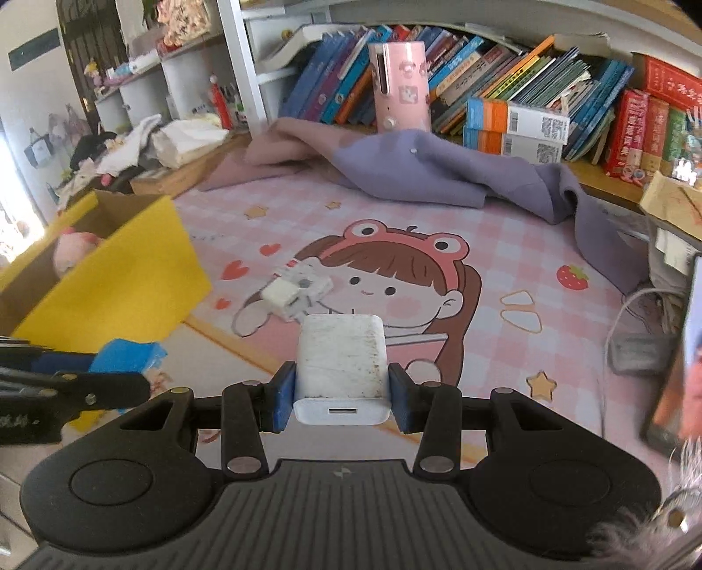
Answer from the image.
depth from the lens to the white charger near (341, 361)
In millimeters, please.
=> 131
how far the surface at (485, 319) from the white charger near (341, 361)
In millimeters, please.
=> 176
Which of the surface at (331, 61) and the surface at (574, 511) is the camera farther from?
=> surface at (331, 61)
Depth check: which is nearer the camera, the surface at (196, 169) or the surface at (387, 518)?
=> surface at (387, 518)
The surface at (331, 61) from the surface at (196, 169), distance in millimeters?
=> 330
